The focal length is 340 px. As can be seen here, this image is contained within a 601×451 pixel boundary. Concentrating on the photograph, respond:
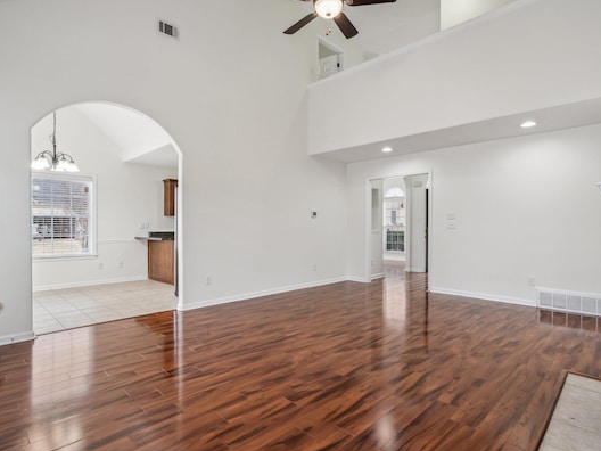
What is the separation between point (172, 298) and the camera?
5605 millimetres

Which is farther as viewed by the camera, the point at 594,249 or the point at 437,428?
the point at 594,249

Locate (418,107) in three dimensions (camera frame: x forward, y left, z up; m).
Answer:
(4.76, -1.67, 1.66)

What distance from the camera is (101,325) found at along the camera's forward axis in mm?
4146

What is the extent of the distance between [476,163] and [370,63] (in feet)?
7.56

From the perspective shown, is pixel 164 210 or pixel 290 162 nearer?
pixel 290 162

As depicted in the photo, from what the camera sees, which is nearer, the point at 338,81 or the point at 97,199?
the point at 338,81

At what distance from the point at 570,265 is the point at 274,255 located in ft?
14.1

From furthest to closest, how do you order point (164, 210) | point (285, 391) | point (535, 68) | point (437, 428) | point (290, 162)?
point (164, 210), point (290, 162), point (535, 68), point (285, 391), point (437, 428)

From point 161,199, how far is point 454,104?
6403mm

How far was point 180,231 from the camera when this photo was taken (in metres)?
4.70

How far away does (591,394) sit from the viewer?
234cm

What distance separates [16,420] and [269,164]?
14.6ft

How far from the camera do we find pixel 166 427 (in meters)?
2.02

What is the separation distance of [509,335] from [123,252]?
7.12m

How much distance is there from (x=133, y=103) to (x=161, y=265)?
3882mm

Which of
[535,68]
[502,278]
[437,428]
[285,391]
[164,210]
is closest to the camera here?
[437,428]

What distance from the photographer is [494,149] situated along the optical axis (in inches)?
203

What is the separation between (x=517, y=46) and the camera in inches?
153

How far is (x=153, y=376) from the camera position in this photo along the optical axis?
2.73 metres

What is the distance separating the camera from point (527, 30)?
150 inches

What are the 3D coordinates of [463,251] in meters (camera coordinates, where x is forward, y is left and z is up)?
(5.49, -2.66, -0.42)

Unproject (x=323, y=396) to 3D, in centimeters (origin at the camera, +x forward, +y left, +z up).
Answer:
(235, -16, -118)
